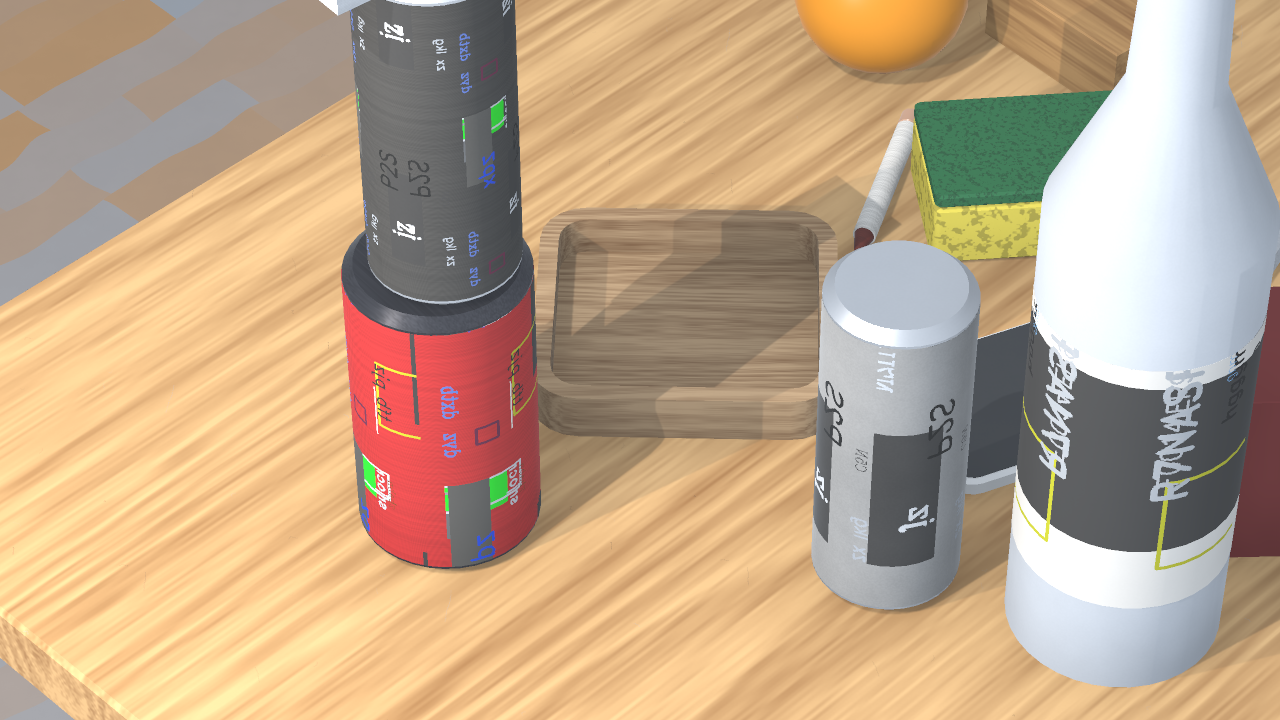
Tell me which of the pen at (885, 182) and the can at (893, 422) is more distant from the lens. pen
Compute the depth of the spot at (1259, 142) in camera coordinates. (Unit: feet) Leave out the unit. 4.9
Compute the depth of the tray at (681, 322) in camera coordinates. (Unit: feet) Leave out the unit. 4.6
What's the distance to the spot at (1027, 267) from the camera position, in feet? Leave out the unit. 4.7
the spot at (932, 290) or the spot at (677, 213) nearer to camera spot at (932, 290)
In this image, is the spot at (435, 29) over 2 feet away from the camera? Return a boolean. true
